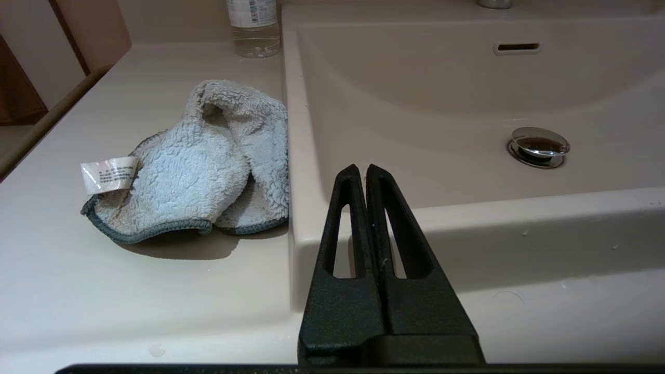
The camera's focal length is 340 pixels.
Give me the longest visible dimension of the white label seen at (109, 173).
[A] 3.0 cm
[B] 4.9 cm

[A]

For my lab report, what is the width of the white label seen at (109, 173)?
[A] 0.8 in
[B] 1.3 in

[A]

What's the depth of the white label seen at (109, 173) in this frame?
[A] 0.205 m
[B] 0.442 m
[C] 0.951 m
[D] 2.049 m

[A]

